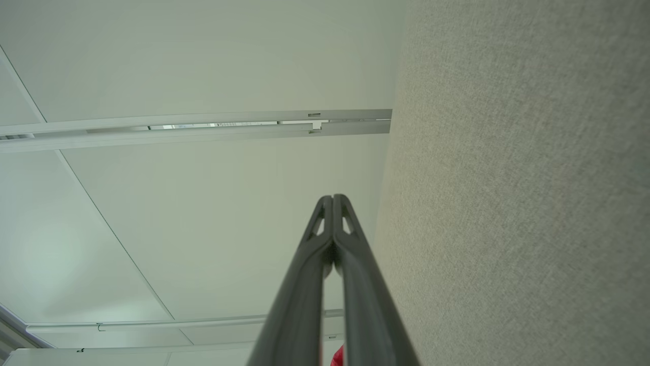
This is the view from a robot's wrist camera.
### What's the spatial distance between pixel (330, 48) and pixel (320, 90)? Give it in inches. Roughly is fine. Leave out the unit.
4

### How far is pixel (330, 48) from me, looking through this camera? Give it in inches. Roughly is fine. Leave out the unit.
24

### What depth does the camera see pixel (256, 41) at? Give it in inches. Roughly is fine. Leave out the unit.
23

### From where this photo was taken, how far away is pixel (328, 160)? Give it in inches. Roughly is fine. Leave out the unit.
30

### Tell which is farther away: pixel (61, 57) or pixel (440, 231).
pixel (61, 57)

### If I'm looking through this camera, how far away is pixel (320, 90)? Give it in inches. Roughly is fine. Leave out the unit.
27

